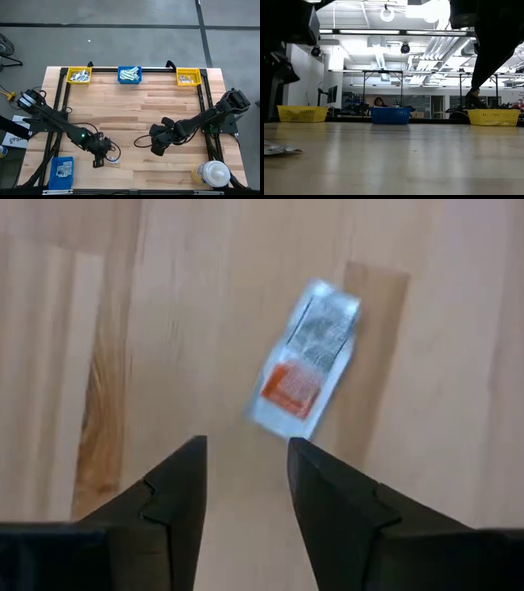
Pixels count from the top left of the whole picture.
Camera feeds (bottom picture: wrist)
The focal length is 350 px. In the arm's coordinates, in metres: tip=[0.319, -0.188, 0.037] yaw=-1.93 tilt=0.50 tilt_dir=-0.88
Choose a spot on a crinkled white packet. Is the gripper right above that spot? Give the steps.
Crinkled white packet: pixel (306, 374)
Spot straight below the gripper: (227, 453)
Gap right in the image: about 0.031 m
Gap up in the image: about 0.031 m
Image right, in the arm's axes = (cos(yaw), sin(yaw)) = (cos(-1.93), sin(-1.93)) = (-0.352, -0.936)
Image up, in the arm's axes = (-sin(yaw), cos(yaw)) = (0.936, -0.352)
Move = gap right * image right + gap up * image up = 0.031 * (-0.352, -0.936) + 0.031 * (0.936, -0.352) = (0.018, -0.040) m
Goal = tip + move = (0.319, -0.188) + (0.018, -0.040) = (0.337, -0.228) m
Distance to move = sqrt(0.018^2 + (-0.040)^2) = 0.044 m
Lined up (within 0.02 m)? 0.044 >= 0.02, so no
